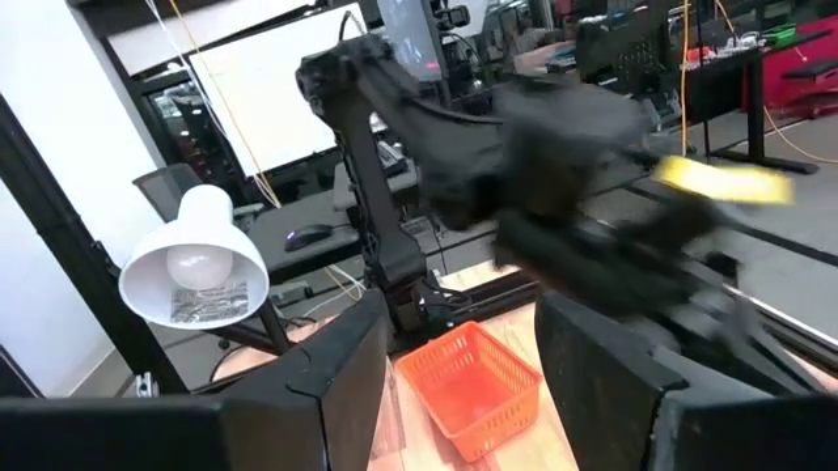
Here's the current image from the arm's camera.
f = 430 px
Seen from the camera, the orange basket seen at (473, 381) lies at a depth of 52.6 cm.
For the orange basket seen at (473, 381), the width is 12.4 cm.
